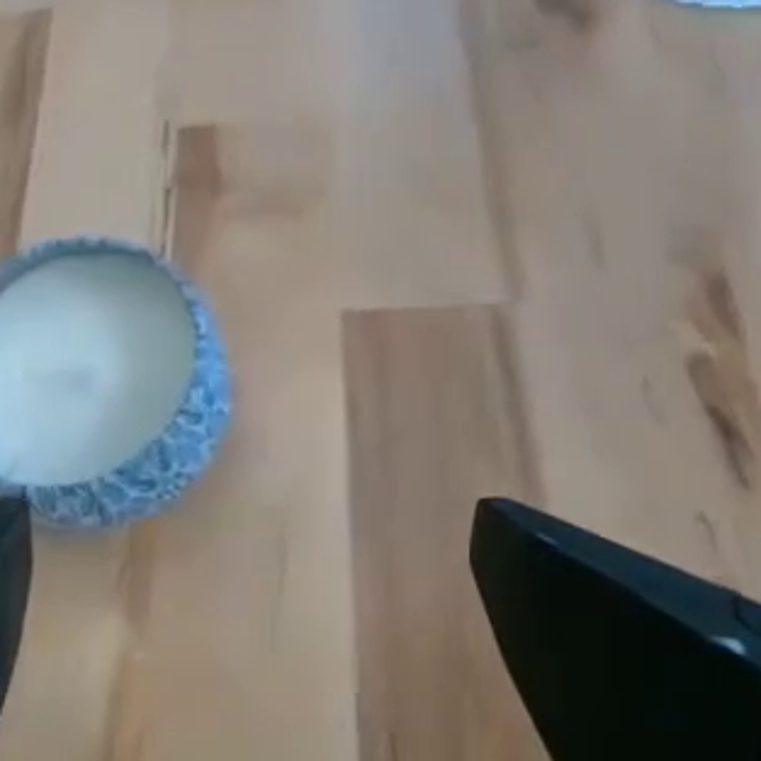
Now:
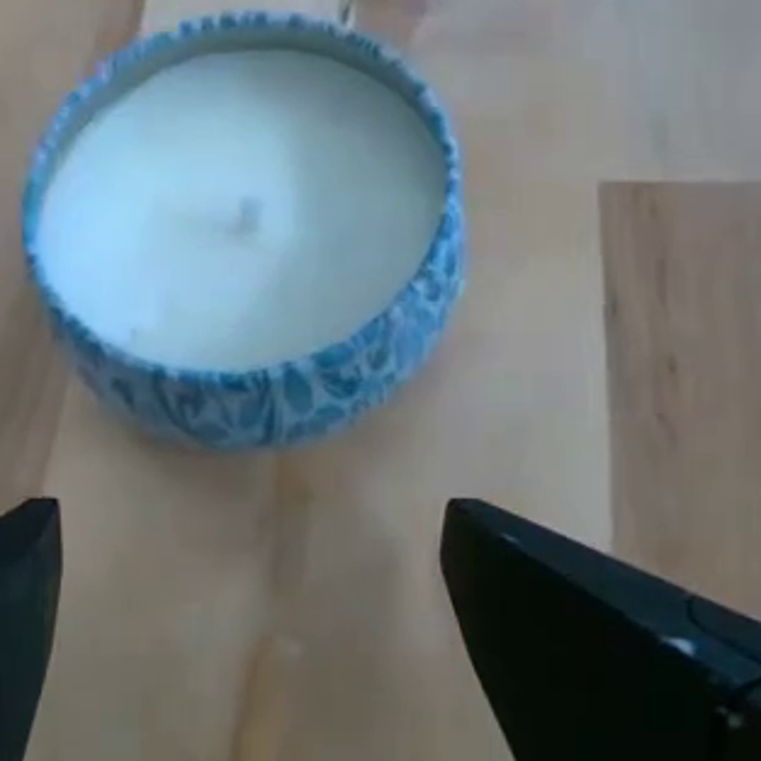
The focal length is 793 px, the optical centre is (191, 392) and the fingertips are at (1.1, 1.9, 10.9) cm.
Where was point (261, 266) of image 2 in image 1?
[91, 411]
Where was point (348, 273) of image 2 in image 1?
[141, 414]
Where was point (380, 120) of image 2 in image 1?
[163, 305]
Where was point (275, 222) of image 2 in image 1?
[99, 380]
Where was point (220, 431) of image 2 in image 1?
[73, 519]
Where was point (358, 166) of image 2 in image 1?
[149, 338]
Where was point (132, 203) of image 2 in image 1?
[7, 374]
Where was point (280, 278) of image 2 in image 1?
[102, 418]
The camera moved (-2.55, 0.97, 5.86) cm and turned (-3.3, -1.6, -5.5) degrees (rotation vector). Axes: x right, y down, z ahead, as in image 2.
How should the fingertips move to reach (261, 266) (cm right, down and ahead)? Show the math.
Match in image 1: (91, 411)
Lens distortion: small
Without the rotation = (91, 411) rotated by (3.3, 1.6, 5.5) degrees = (114, 357)
Disparity in x = 114 - 261 = -147 px
Pixels from centre = 114 - 191 = -77 px
Depth = (focal length * move right - pixels from centre * move ahead) / disparity = (793 * (-2.55) - (-77) * 5.86) / (-147) = (-2022.15 - (-451.22)) / (-147) = -1570.93 / (-147) = 10.7 cm
Right of the camera = (x - centre x) * depth / focal length = (261 - 191) * 10.7 / 793 = 0.9 cm
Down from the camera = (y - centre y) * depth / focal length = (266 - 392) * 10.7 / 793 = -1.7 cm
From the fingertips = (right, down, depth) - fingertips = (0.9, -1.7, 10.7) - (1.1, 1.9, 10.9) = (-0.2, -3.6, -0.2) cm
Between the fingers? no
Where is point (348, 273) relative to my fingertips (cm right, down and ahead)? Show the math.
Match in image 1: (141, 414)
Lens distortion: small
Without the rotation = (141, 414) rotated by (3.3, 1.6, 5.5) degrees = (163, 365)
Disparity in x = 163 - 348 = -185 px
Pixels from centre = 163 - 191 = -28 px
Depth = (focal length * move right - pixels from centre * move ahead) / disparity = (793 * (-2.55) - (-28) * 5.86) / (-185) = (-2022.15 - (-164.08)) / (-185) = -1858.07 / (-185) = 10.0 cm
Right of the camera = (x - centre x) * depth / focal length = (348 - 191) * 10.0 / 793 = 2.0 cm
Down from the camera = (y - centre y) * depth / focal length = (273 - 392) * 10.0 / 793 = -1.5 cm
From the fingertips = (right, down, depth) - fingertips = (2.0, -1.5, 10.0) - (1.1, 1.9, 10.9) = (0.9, -3.4, -0.9) cm
Between the fingers? no
